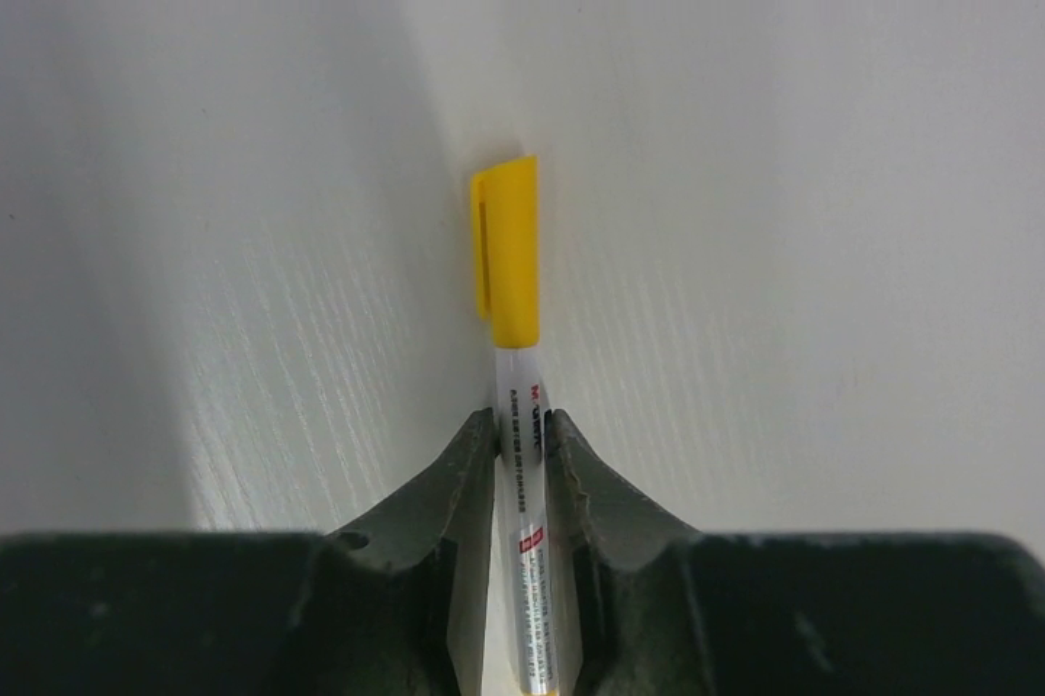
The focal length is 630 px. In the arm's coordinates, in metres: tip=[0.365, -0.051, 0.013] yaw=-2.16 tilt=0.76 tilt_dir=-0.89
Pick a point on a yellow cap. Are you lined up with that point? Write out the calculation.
Yellow cap: at (500, 196)
Spot straight below the gripper: (518, 420)
Error right in the image ≈ -0.006 m
Error up in the image ≈ 0.052 m
Image right, in the arm's axes = (cos(yaw), sin(yaw)) = (cos(-2.16), sin(-2.16)) = (-0.556, -0.831)
Image up, in the arm's axes = (-sin(yaw), cos(yaw)) = (0.831, -0.556)
Move = error right · image right + error up · image up = -0.006 · (-0.556, -0.831) + 0.052 · (0.831, -0.556) = (0.047, -0.024) m
Target = tip + move = (0.365, -0.051) + (0.047, -0.024) = (0.412, -0.075) m
Distance to move = √(0.047² + (-0.024)²) = 0.053 m
Lined up (within 0.02 m)? 0.053 ≥ 0.02, so no
